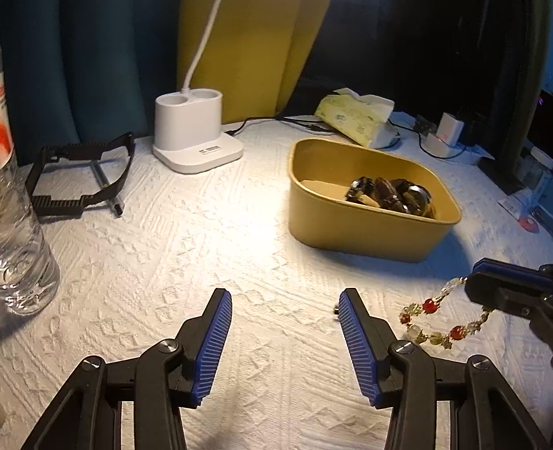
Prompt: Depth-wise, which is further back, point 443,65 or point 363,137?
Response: point 443,65

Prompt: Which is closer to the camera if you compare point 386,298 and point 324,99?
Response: point 386,298

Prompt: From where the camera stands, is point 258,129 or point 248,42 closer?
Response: point 248,42

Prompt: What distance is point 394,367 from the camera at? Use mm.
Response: 70 millimeters

